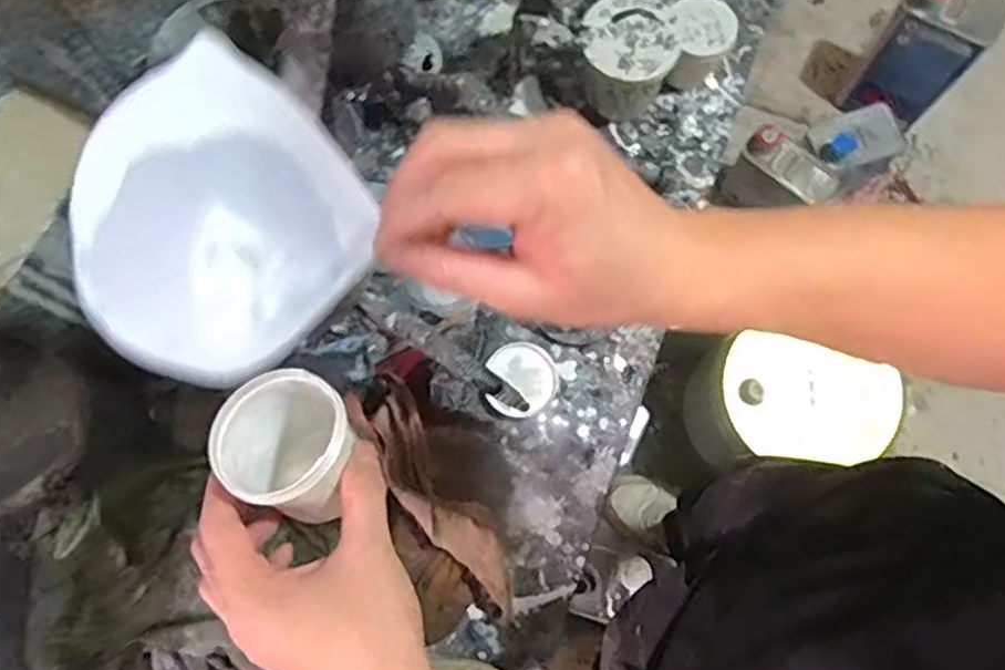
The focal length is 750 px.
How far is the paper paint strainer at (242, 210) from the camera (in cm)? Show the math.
Edge pixels: (316, 114), (96, 333)
Actual span ≈ 12.7 cm
Span in the image = √((316 - 96)² + (333 - 114)²) = 310 px
Distance from the camera = focal length · actual span / span in the image = 750 · 12.7 / 310 = 30.7 cm
